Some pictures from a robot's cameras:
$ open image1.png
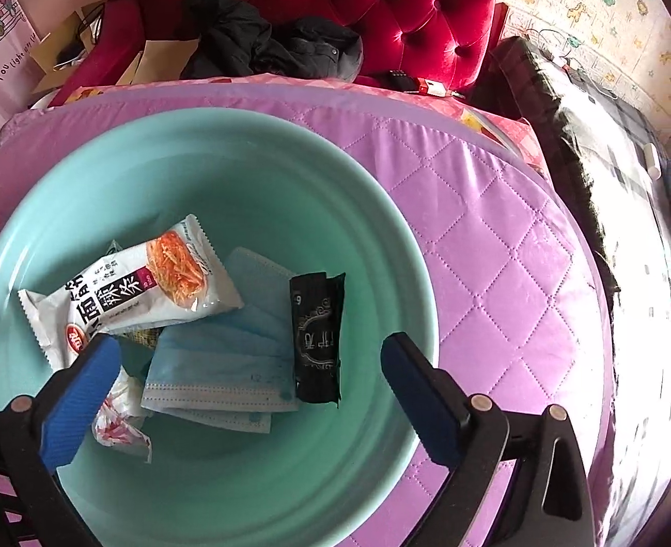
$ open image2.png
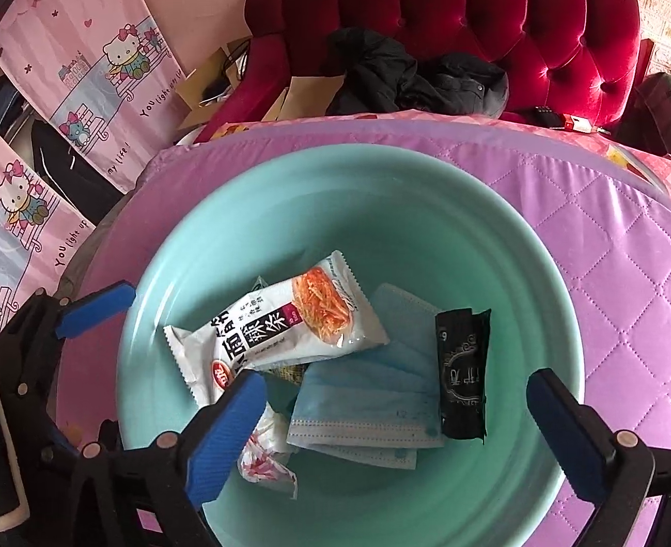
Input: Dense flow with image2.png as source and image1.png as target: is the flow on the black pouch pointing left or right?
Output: Left.
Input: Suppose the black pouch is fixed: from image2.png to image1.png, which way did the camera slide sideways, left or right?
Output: Right.
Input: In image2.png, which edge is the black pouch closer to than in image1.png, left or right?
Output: Right.
